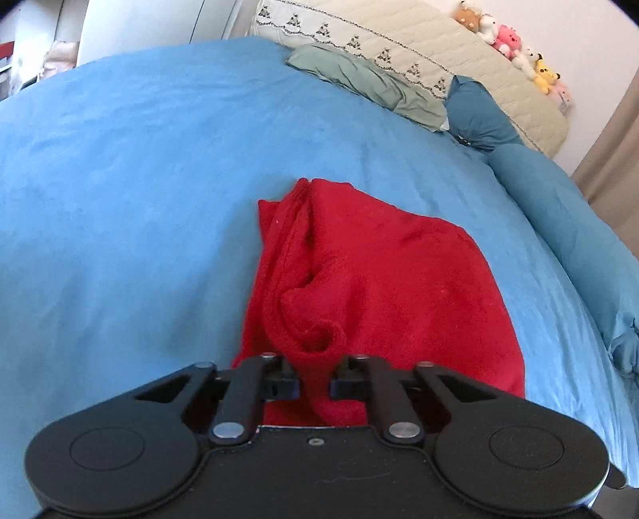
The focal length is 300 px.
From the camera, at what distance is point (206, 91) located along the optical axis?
1.242 ft

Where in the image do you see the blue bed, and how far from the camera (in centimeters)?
[120,200], 18.3 centimeters

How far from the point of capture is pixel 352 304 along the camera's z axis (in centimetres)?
17.0

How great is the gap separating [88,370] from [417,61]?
1.51 meters

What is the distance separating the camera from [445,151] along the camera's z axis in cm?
77.0

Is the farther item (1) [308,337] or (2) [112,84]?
(2) [112,84]

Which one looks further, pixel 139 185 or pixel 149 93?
pixel 149 93

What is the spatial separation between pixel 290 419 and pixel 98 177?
0.759 feet

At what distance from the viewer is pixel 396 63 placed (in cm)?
105.9

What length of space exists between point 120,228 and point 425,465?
20.9cm

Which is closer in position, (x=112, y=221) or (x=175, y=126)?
(x=112, y=221)

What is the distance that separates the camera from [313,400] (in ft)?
0.43

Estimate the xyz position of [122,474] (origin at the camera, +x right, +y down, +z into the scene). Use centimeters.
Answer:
(-4.0, 4.0, 4.1)

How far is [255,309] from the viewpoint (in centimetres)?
16.7

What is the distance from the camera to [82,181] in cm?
17.4

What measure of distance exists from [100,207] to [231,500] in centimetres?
21.3

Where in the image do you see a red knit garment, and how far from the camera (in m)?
[359,279], 0.181 m

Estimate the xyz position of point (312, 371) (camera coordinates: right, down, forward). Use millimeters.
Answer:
(-2, 44, 134)

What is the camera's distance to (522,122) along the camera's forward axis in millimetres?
1121
